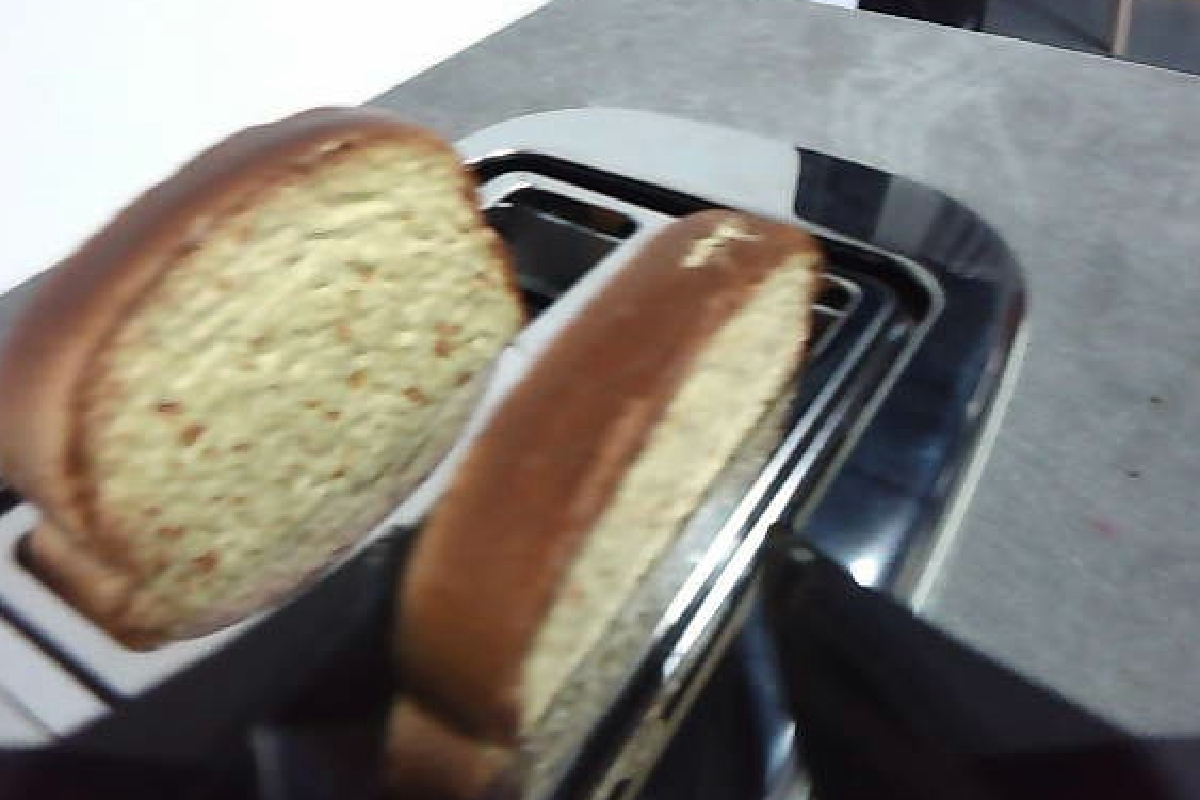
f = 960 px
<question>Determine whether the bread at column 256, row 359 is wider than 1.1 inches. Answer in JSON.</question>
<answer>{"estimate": true}</answer>
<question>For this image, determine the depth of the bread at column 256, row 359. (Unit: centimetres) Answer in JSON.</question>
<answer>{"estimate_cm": 17.0}</answer>
